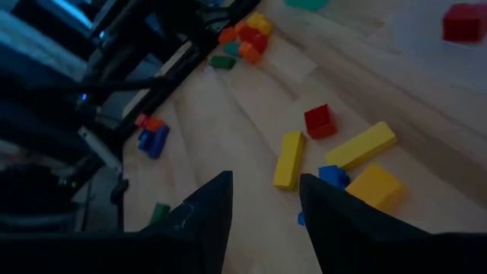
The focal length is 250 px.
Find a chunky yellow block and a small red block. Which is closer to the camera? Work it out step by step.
Chunky yellow block: at (376, 139), depth ≈ 25.6 cm
Small red block: at (318, 117), depth ≈ 30.2 cm
Comparison: 25.6 < 30.2
Closer to the camera: chunky yellow block
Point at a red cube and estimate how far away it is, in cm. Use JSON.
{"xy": [466, 16], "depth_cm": 24.0}
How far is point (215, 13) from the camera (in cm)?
60.7
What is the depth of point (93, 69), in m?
0.963
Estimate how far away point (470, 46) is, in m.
0.256
